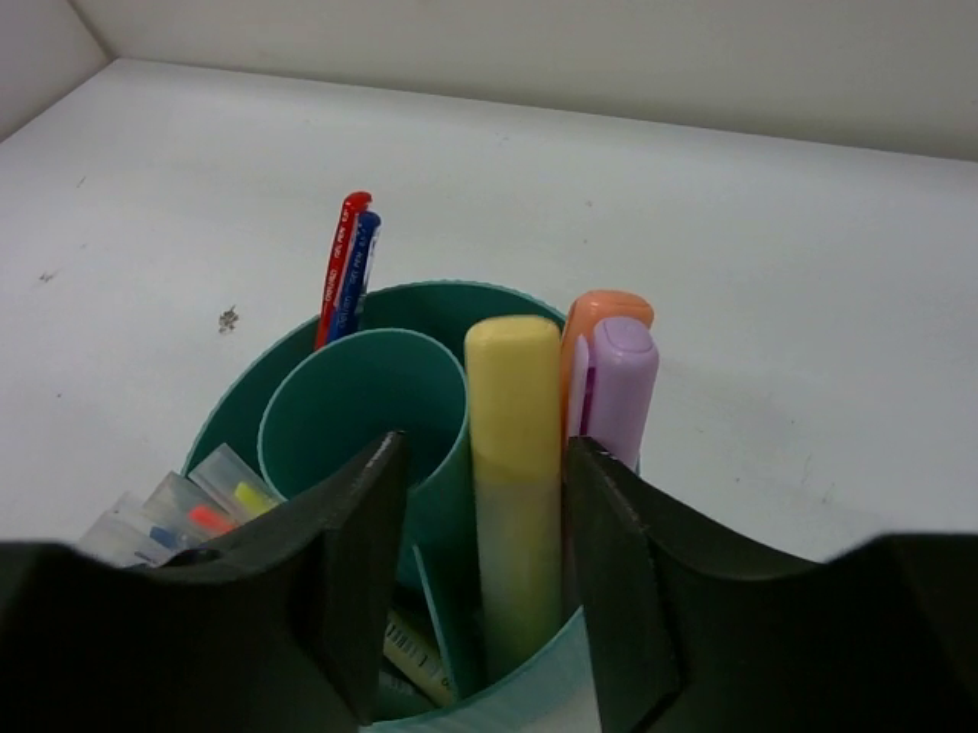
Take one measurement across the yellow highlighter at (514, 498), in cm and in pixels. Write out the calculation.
Physical span ≈ 2.2 cm
Opposite edges: (476, 498), (560, 498)
Span in the image = 560 - 476 = 84 px
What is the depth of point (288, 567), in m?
0.069
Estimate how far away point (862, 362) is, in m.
0.274
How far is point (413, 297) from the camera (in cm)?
23.2
